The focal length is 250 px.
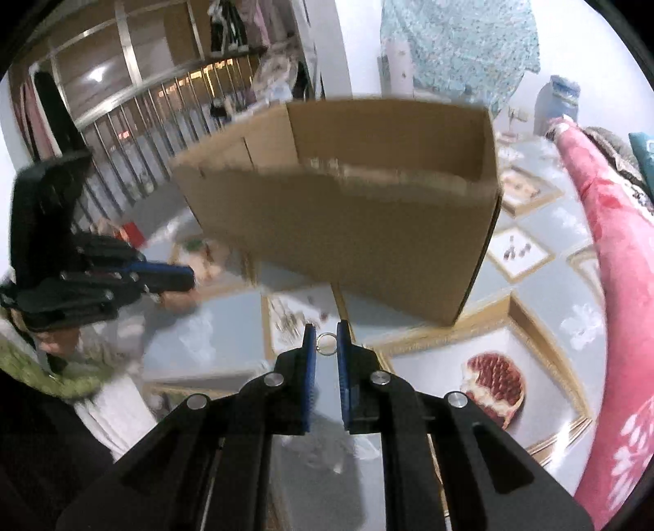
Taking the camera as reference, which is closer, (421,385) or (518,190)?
(421,385)

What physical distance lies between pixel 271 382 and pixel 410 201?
0.098 metres

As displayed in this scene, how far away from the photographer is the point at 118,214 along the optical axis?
178.2 cm

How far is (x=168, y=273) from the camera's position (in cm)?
16.3

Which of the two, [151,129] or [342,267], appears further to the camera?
[151,129]

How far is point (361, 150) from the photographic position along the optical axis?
0.332 metres

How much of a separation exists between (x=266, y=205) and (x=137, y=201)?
8.377 ft

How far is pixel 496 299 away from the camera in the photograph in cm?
16.9

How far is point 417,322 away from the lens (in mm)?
176

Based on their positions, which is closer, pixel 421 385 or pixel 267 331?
pixel 421 385

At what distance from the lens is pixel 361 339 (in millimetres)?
177

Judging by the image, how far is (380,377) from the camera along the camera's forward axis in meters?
0.079

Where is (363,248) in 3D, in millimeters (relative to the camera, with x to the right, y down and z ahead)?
(25, -14, 156)

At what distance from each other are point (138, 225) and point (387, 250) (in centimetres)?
210.7

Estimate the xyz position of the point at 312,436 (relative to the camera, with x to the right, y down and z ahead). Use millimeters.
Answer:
(-7, 105, 134)

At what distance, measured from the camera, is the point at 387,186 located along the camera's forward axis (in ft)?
0.370

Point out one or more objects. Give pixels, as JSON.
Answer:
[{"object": "ring", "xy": [327, 342]}]

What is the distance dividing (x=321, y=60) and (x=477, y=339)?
212.2 centimetres
